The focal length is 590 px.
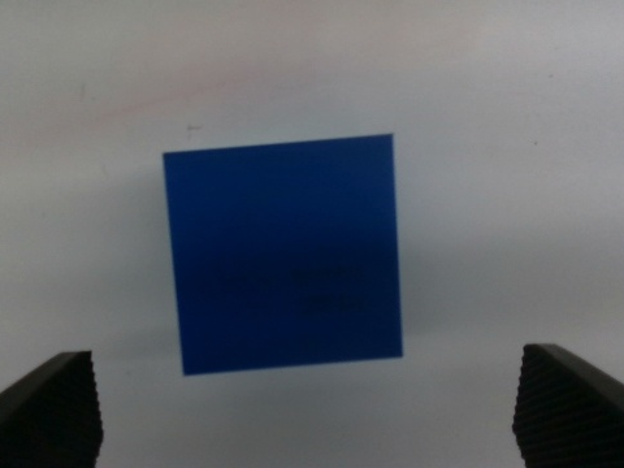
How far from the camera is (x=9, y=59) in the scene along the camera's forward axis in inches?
6.42

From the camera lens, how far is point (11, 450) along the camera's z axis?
8.5 centimetres

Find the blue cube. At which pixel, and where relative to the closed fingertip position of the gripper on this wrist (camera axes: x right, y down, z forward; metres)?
(285, 254), offset (-0.007, -0.028, 0.009)

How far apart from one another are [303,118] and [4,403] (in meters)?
0.109

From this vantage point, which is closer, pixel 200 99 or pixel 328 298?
pixel 328 298

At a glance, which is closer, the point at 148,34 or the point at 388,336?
the point at 388,336

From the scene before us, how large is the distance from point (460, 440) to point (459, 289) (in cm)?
4.7

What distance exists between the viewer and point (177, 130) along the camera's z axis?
0.168 meters

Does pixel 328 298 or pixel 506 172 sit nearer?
pixel 328 298

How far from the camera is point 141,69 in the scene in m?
0.166

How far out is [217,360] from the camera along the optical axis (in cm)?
13.1

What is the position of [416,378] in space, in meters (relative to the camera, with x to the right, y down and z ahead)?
(0.032, 0.044, 0.180)

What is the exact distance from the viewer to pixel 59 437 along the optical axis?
9.9 cm

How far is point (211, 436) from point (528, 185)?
12.1 centimetres

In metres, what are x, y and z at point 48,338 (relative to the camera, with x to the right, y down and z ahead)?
(-0.078, 0.031, 0.172)

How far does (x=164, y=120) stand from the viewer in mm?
168

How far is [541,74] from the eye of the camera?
6.77 inches

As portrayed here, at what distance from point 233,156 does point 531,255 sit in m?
0.100
